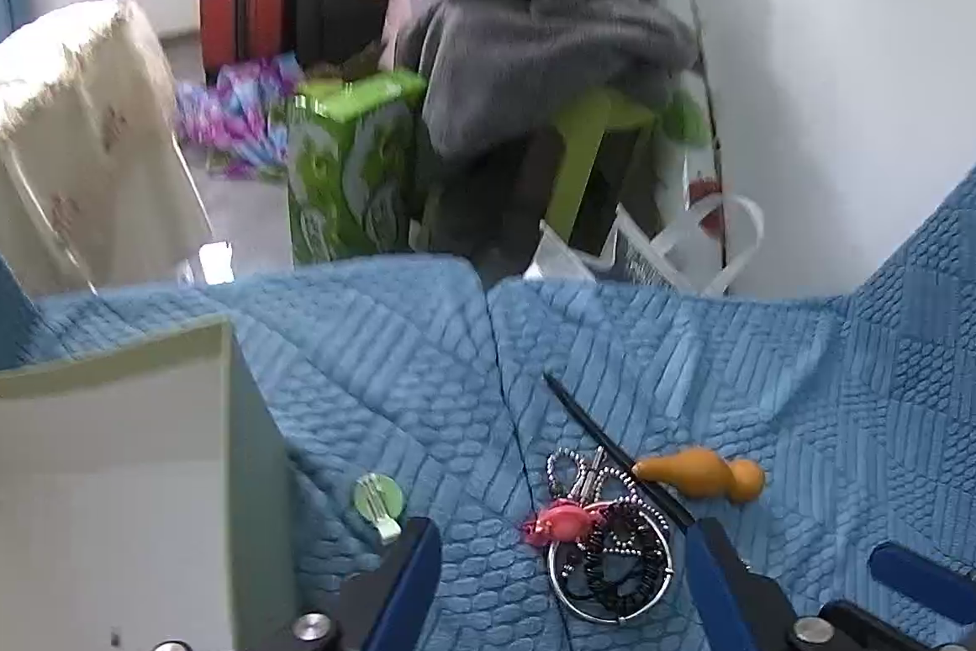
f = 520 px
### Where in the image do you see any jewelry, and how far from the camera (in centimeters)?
(605,556), 26.0 cm

